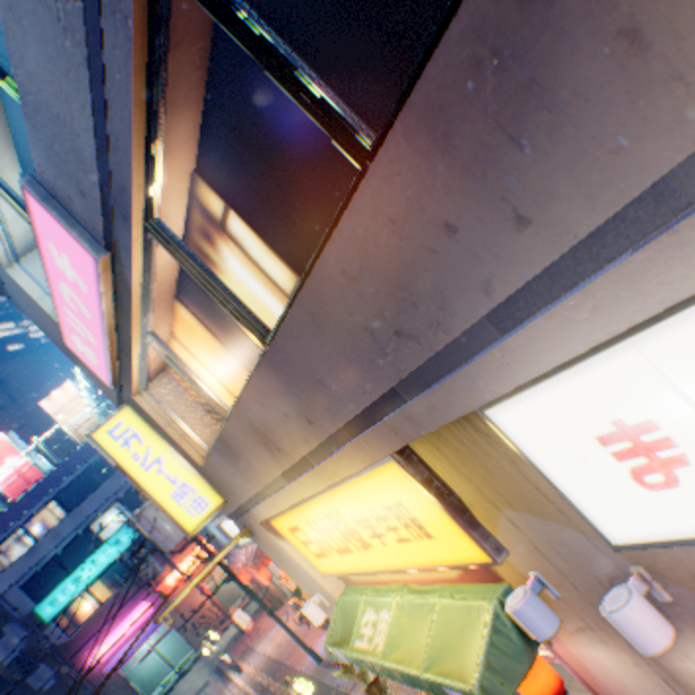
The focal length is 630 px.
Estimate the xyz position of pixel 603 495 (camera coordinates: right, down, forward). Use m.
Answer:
(1.58, 0.93, 3.80)

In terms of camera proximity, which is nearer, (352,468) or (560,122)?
(560,122)

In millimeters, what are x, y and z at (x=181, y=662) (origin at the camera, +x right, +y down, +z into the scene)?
(-11740, 22409, 42417)

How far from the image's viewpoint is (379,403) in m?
4.74

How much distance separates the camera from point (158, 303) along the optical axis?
7.85 m

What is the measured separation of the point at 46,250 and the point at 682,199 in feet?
23.6

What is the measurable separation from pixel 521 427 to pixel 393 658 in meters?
4.90

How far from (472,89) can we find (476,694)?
5.17 m

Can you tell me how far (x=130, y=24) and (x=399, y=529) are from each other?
502 centimetres

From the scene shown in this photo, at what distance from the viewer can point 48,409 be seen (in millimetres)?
45571

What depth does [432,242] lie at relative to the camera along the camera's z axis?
3.25 meters

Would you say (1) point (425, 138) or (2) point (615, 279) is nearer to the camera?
(2) point (615, 279)

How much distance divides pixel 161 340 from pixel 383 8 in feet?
22.1

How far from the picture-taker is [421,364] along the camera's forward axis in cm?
402

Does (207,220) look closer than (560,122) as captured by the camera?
No

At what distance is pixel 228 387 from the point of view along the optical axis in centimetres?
893

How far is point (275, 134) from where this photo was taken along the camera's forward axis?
184 inches

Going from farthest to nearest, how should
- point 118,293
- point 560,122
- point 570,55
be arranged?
point 118,293
point 560,122
point 570,55

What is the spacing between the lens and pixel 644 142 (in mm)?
2225

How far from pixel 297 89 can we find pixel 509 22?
1.39 meters

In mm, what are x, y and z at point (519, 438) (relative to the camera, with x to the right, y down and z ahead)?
(1110, 607, 4018)

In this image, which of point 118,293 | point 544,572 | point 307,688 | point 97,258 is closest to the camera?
point 544,572

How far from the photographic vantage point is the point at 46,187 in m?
6.63
